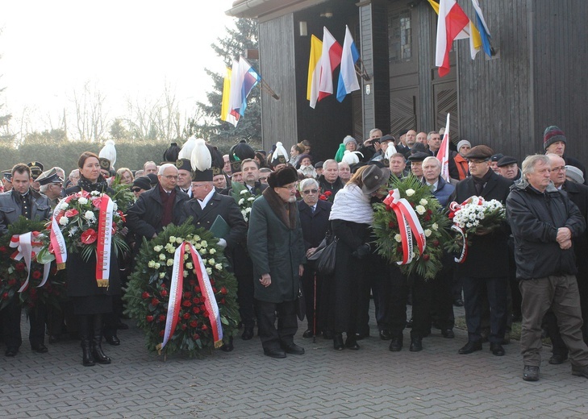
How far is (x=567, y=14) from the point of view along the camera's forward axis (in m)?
13.3

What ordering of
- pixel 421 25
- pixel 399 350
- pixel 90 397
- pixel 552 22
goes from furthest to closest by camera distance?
pixel 421 25
pixel 552 22
pixel 399 350
pixel 90 397

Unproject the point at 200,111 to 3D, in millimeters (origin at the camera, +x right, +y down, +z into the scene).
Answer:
(-4798, -5025, 36625)

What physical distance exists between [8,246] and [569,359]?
20.6 ft

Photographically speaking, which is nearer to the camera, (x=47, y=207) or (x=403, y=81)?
(x=47, y=207)

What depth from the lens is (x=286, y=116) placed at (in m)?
21.7

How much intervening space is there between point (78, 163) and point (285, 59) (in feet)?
44.4

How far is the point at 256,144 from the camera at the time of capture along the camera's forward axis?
116 ft

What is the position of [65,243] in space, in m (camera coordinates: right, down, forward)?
(-2.52, 0.38, 7.90)

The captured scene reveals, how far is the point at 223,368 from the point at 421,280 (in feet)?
7.87

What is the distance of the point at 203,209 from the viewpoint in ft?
28.5

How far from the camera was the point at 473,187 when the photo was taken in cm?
794

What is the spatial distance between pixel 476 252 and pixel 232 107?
13665 millimetres

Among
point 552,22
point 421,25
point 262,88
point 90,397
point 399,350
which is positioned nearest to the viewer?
point 90,397

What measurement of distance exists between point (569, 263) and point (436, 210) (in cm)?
171

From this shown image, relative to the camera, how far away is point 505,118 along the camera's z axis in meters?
13.8

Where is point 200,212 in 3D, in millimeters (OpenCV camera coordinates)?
(-1135, 34, 8664)

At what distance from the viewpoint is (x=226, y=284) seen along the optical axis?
324 inches

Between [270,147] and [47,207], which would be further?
[270,147]

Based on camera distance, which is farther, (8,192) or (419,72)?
(419,72)

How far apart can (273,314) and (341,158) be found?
854 cm

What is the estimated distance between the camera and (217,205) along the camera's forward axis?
8.68 m

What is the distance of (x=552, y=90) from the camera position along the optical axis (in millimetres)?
13320
